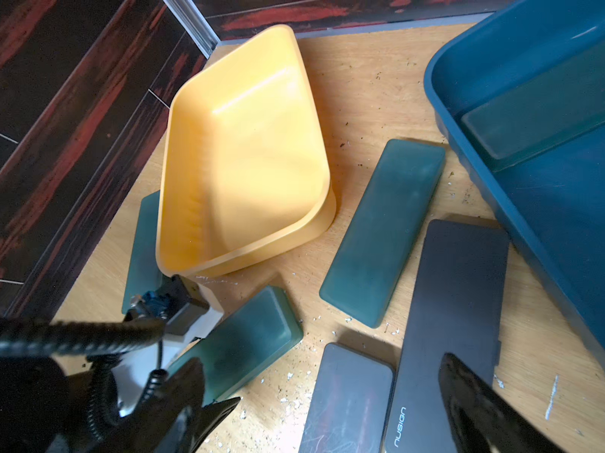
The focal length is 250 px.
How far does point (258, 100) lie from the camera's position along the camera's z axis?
465mm

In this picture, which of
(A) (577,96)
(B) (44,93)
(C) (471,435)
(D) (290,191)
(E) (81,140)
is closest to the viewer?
(C) (471,435)

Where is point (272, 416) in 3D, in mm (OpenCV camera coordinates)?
(-31, 192, 276)

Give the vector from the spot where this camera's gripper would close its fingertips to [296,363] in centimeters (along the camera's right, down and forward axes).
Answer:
(-1.6, 9.2, 19.0)

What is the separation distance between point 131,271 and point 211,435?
0.266 m

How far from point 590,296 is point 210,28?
815mm

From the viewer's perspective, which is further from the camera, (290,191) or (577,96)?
(290,191)

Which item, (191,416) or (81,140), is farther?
(81,140)

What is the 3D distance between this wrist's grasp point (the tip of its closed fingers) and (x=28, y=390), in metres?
0.132

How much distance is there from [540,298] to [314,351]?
217mm

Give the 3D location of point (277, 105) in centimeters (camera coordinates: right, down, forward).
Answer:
(-4.1, -19.4, 43.7)

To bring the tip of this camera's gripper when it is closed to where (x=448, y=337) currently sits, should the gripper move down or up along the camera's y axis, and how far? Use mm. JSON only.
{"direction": "down", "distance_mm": 37}

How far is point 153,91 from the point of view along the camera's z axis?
0.603 metres

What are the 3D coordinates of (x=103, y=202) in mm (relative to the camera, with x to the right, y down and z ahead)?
(-447, -52, 596)

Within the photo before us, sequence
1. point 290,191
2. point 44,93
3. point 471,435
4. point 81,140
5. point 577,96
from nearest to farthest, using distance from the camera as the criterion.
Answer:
point 471,435 < point 577,96 < point 290,191 < point 44,93 < point 81,140

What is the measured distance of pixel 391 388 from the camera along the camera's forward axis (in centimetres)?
21.7

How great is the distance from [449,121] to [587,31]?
0.621ft

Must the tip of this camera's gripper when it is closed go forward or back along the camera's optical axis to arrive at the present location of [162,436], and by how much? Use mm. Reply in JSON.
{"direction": "back", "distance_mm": 18}

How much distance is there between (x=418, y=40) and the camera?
36.7cm

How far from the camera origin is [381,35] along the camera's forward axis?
1.320 feet

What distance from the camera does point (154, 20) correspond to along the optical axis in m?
0.567

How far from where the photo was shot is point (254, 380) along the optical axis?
0.299 meters

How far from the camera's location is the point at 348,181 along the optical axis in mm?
333

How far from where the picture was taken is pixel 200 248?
0.377m

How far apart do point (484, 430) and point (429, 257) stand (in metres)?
0.181

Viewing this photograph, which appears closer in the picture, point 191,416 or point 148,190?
point 191,416

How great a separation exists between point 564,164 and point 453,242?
0.125 metres
